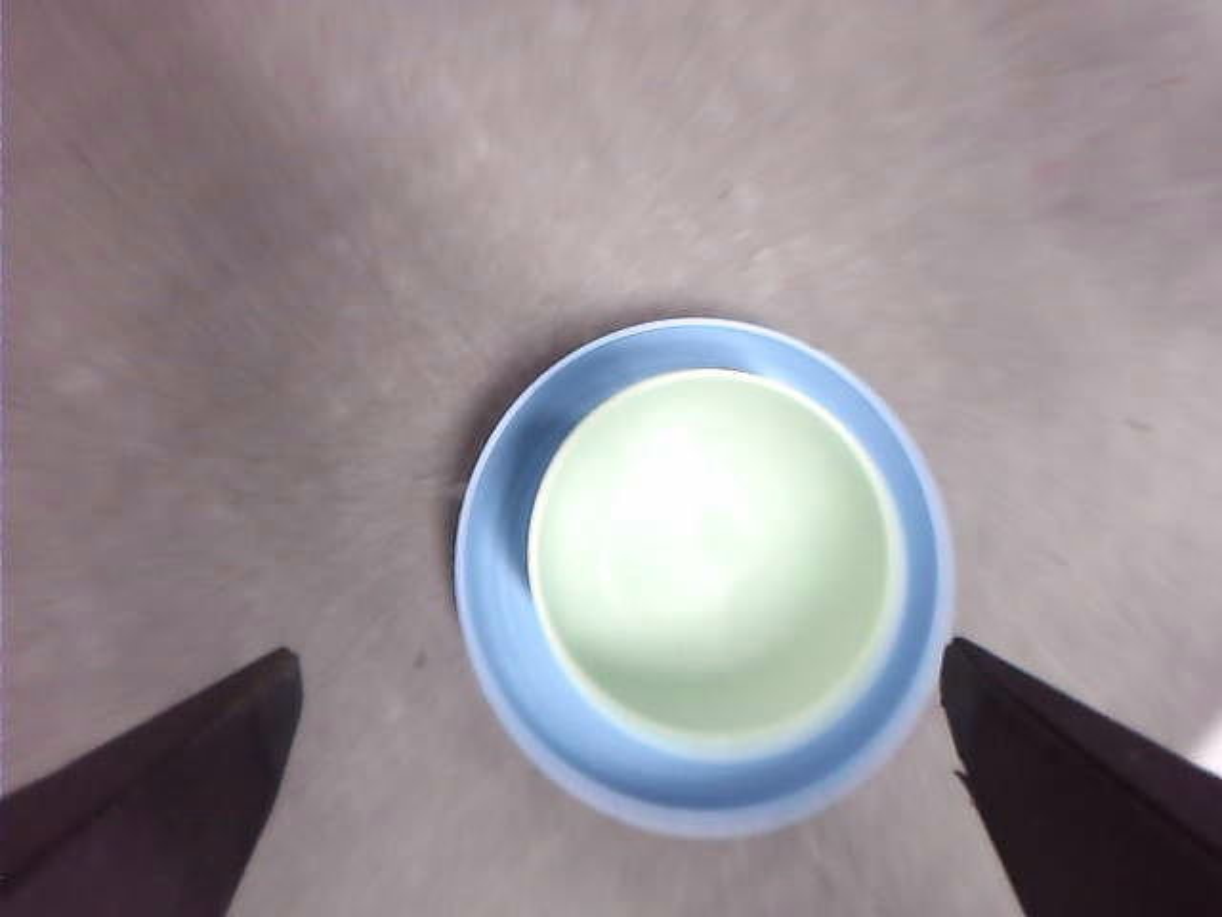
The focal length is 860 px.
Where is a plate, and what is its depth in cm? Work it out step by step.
Pixel: (501, 575)
Opposite edges: (684, 320), (721, 836)
Size in the image = √((721 − 684)² + (836 − 320)²) = 517 px
Actual size ≈ 21.1 cm
Distance from the camera = focal length × actual size ÷ size in the image = 860 × 21.1 ÷ 517 = 35.1 cm
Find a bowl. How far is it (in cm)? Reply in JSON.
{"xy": [711, 554], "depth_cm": 36.2}
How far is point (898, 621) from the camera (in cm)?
36.5
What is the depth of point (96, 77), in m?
0.359
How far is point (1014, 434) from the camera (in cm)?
40.6
